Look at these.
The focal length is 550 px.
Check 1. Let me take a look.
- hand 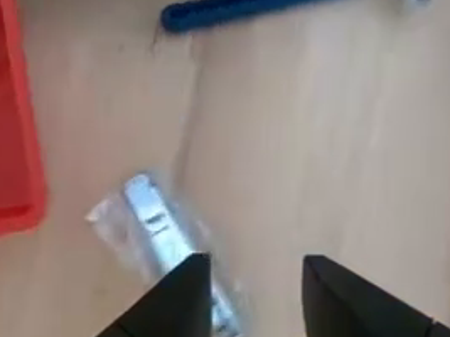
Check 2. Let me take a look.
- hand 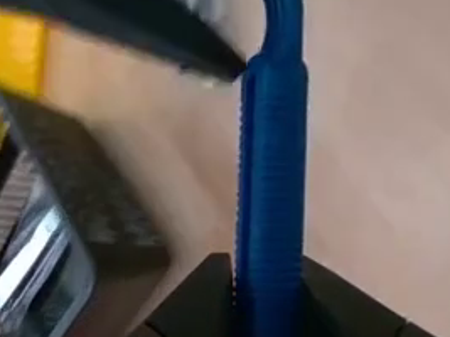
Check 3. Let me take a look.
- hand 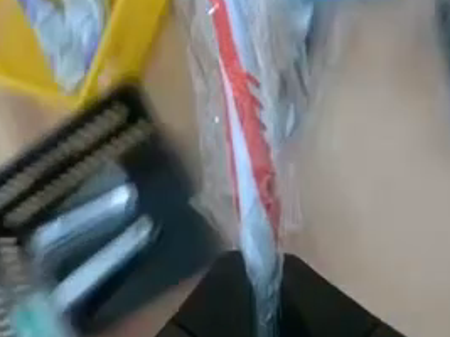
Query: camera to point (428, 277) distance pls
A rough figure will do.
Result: I'd say 26cm.
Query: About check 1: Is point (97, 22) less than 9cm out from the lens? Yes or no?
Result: No
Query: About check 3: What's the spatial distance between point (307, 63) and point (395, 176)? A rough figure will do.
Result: Around 8cm.
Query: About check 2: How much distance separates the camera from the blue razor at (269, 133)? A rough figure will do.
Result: Somewhere near 9cm.
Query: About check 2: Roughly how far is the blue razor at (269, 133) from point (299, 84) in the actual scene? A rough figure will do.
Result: Roughly 1cm.
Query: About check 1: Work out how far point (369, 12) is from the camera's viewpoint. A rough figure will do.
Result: Roughly 25cm from the viewpoint.
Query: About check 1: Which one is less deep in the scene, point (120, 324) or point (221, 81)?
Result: Point (120, 324) is closer to the camera.
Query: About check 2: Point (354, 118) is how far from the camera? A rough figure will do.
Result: Roughly 17cm.
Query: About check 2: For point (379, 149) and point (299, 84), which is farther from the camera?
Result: Probably point (379, 149).
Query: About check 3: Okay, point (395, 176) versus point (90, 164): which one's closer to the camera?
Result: Point (395, 176).
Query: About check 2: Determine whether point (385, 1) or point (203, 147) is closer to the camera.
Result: point (385, 1)
